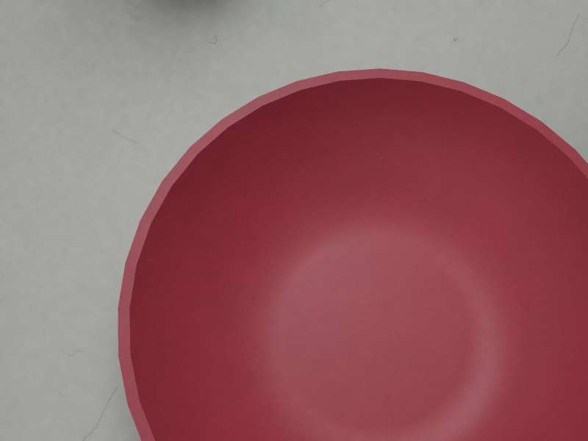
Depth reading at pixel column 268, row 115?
roughly 7.9 inches
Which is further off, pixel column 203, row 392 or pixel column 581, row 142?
pixel column 581, row 142
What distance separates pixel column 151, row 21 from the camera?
roughly 9.8 inches
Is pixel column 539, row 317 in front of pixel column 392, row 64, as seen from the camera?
yep
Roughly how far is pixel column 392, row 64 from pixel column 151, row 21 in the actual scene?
roughly 3.4 inches
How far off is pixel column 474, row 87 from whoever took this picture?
roughly 7.9 inches
